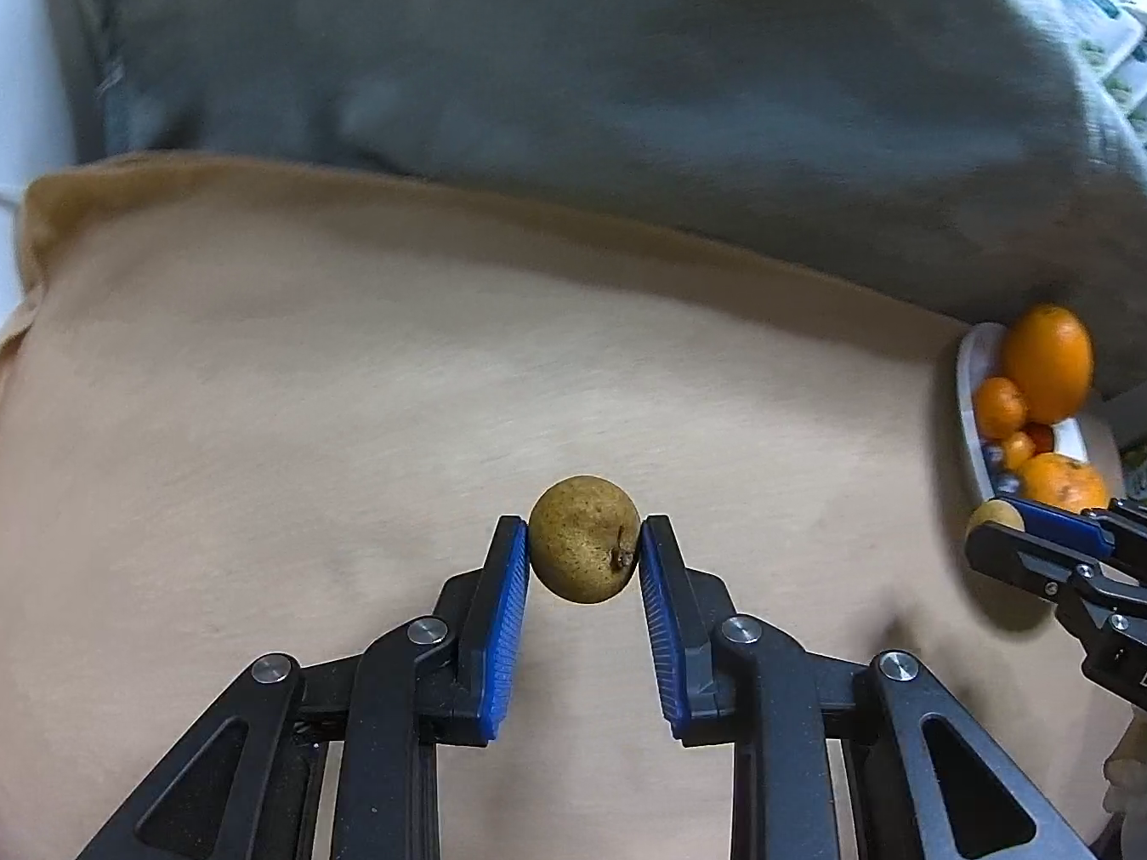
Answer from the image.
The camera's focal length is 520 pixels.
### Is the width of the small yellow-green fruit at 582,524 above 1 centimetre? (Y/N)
Y

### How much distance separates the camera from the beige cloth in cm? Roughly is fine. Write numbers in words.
sixteen centimetres

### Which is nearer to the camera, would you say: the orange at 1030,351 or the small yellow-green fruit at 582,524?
the small yellow-green fruit

